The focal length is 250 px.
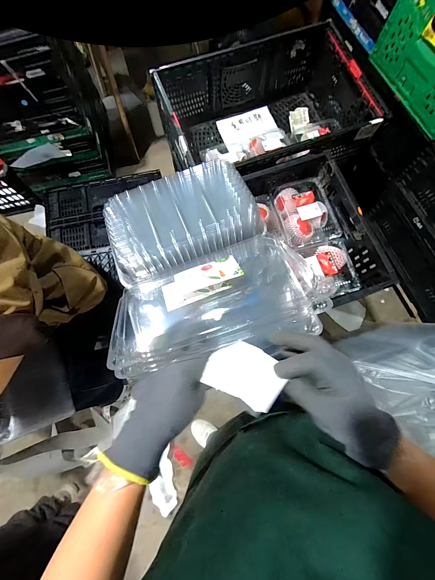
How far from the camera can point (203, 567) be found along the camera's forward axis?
184 millimetres

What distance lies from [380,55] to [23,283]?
4.385 ft

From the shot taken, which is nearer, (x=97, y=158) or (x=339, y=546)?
(x=339, y=546)

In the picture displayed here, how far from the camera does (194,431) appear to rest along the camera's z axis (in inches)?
43.70

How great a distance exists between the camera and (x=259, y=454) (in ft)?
1.03

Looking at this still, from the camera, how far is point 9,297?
0.47 metres

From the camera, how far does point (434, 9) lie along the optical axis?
27.90 inches

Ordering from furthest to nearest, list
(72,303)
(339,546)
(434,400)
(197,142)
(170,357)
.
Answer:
(197,142)
(72,303)
(434,400)
(170,357)
(339,546)

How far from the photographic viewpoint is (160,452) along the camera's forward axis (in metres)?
0.26

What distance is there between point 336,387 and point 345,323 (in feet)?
3.61

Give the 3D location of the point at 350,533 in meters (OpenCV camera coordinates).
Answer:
(0.091, 0.167, 0.170)

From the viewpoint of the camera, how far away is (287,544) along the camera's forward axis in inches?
7.01

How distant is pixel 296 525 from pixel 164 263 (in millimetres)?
352

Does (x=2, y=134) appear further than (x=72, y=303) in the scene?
Yes

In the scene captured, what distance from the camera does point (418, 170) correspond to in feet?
3.02

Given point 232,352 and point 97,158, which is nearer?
point 232,352

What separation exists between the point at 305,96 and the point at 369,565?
4.306 feet

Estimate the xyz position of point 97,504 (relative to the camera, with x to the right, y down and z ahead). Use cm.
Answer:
(-11.4, 20.2, 23.5)

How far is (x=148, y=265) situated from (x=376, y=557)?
38.8 centimetres

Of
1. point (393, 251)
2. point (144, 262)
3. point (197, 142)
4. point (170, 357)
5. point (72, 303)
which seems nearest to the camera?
point (170, 357)

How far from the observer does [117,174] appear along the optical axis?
58.00 inches

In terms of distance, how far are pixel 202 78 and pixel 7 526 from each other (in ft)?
5.62

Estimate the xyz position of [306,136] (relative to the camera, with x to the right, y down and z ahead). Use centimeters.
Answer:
(31.4, -54.2, 88.1)
